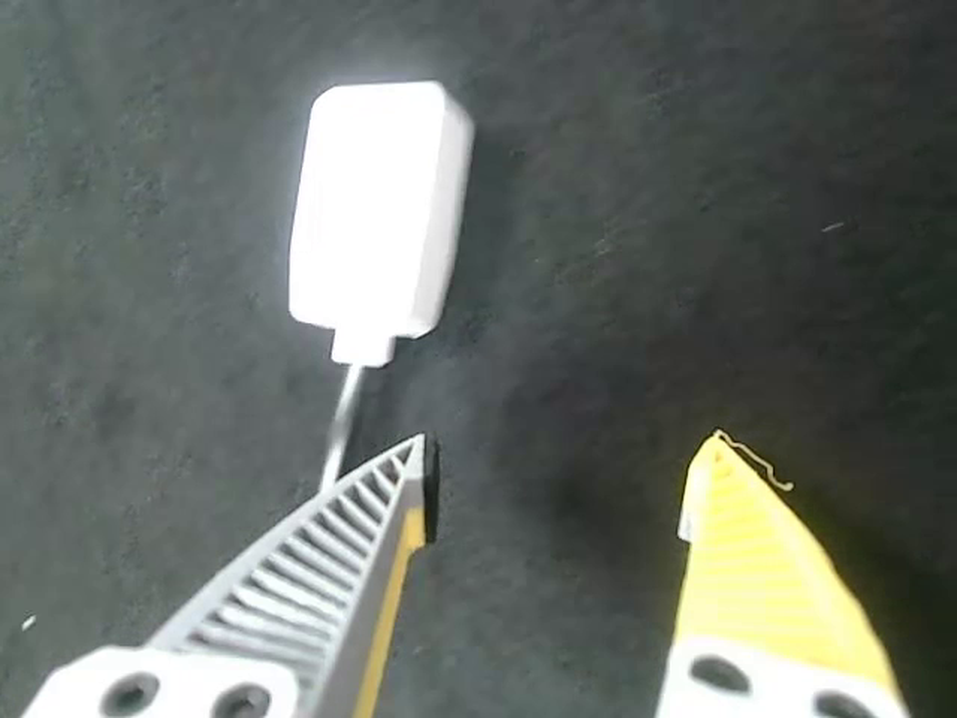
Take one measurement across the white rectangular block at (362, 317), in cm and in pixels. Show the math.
Physical size: about 8.6 cm
Opposite edges: (340, 469), (398, 82)
Size in pixels = sqrt((398 - 340)^2 + (469 - 82)^2) = 391 px
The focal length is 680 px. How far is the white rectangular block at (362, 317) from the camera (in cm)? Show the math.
Distance = focal length * physical size / size in pixels = 680 * 8.6 / 391 = 15.0 cm
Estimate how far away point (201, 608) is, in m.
0.09
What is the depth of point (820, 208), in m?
0.13
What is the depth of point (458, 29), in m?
0.16
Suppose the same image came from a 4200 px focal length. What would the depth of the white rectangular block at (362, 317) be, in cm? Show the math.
Distance = focal length * physical size / size in pixels = 4200 * 8.6 / 391 = 92.4 cm
